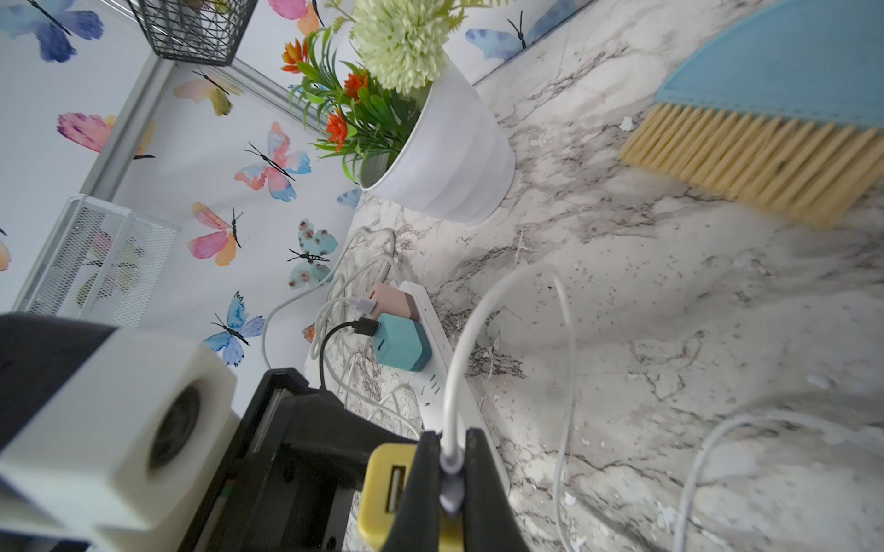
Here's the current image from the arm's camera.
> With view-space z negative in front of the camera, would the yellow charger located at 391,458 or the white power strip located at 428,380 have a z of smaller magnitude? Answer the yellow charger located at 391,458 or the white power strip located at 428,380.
the yellow charger
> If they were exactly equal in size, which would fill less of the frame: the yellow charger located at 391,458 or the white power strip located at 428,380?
the white power strip
